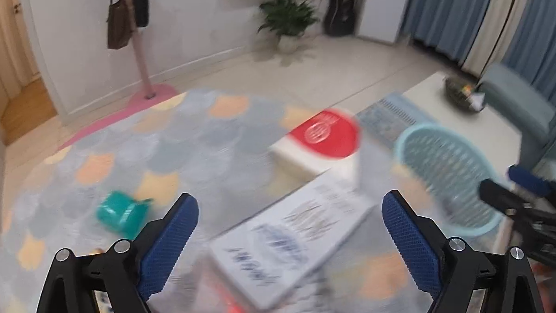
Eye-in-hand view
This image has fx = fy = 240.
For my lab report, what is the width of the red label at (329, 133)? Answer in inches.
2.4 in.
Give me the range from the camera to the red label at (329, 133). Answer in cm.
24.7 cm.
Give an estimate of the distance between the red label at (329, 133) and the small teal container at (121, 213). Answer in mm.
218 mm.
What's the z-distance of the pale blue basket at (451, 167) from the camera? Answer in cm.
48.4 cm.
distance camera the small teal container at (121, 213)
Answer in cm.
16.8 cm.
